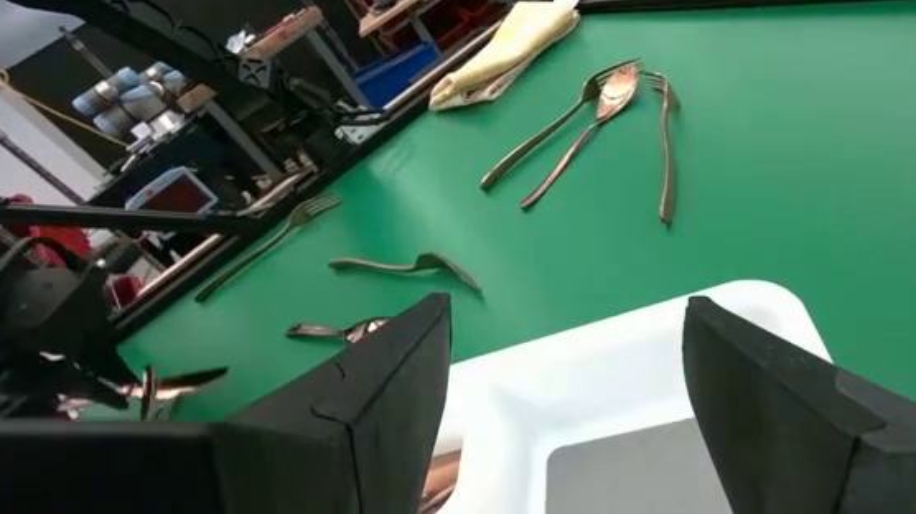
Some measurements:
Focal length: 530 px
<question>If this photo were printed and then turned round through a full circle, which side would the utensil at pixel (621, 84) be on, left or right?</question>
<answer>right</answer>
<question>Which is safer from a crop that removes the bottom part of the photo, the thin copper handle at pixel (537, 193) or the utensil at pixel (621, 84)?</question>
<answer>the utensil</answer>
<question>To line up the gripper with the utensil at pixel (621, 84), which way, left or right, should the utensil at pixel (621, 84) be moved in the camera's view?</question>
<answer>left</answer>
